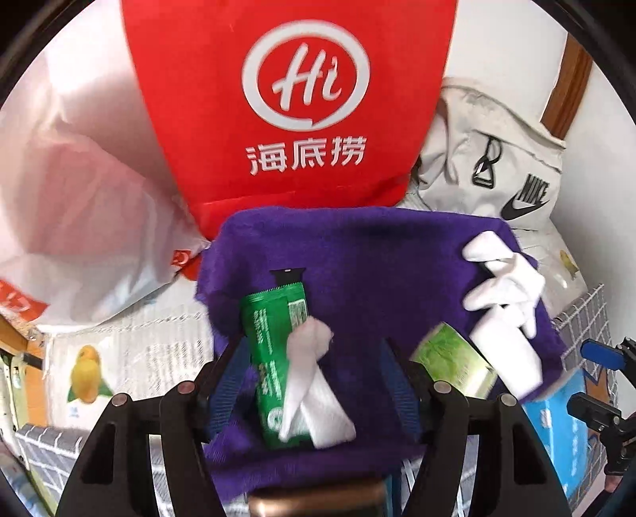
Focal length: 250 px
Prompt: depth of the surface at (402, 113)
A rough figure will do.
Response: 16 centimeters.

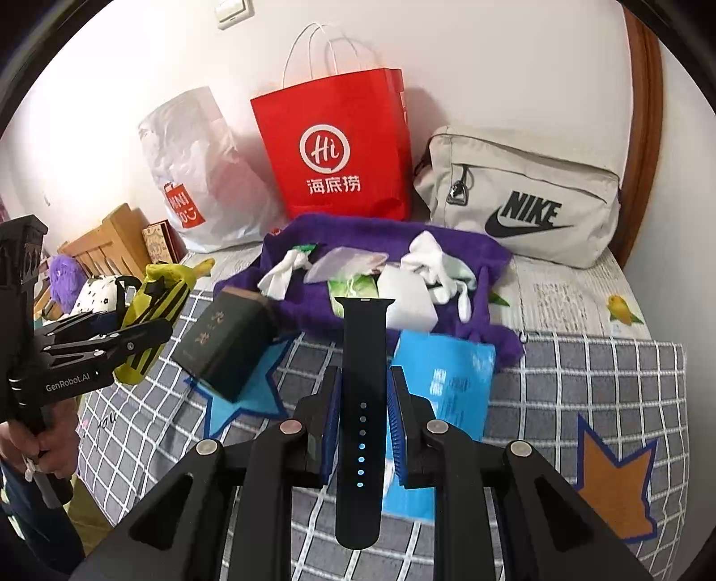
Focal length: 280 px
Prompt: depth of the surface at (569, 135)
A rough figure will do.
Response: 34 centimeters.

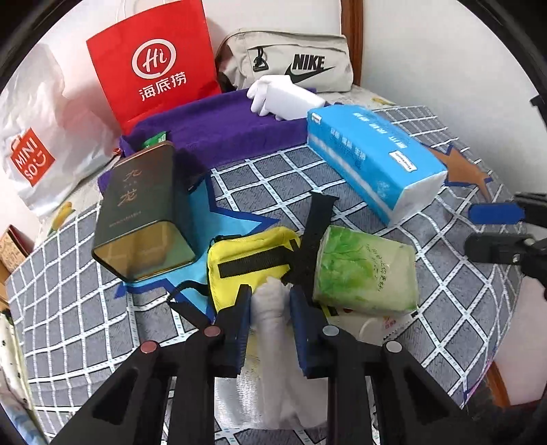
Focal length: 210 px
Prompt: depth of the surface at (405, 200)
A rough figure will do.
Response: 15 centimeters.

